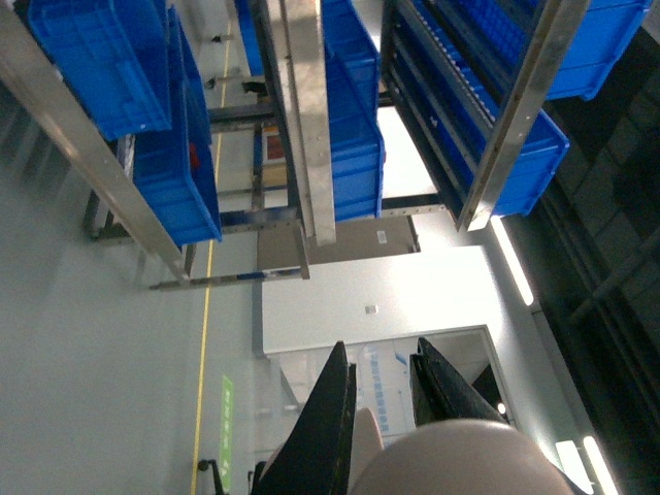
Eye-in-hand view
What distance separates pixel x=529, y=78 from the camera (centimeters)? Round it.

Around 88 cm.

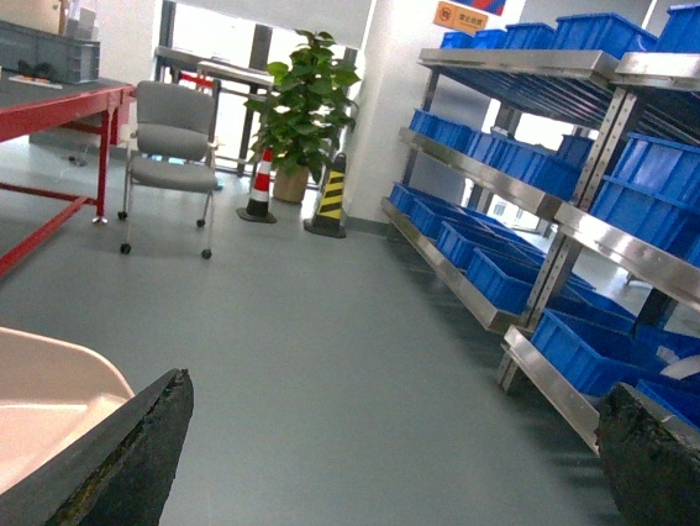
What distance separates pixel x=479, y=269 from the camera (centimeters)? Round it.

Around 260 cm.

